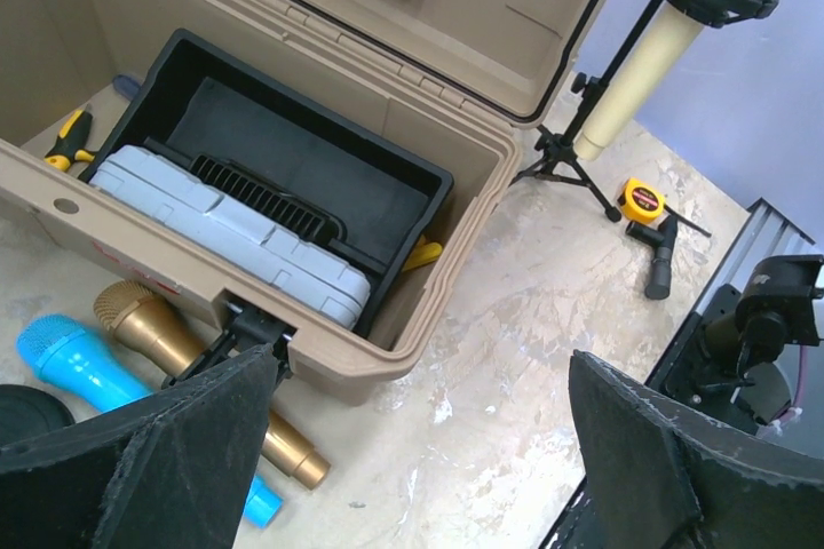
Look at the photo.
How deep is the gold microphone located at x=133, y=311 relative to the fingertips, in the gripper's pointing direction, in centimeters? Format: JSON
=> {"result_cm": 16.0}
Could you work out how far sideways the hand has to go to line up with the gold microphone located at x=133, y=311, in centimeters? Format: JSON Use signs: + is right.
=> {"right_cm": -24.4}
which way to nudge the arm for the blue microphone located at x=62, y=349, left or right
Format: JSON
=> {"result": "left"}
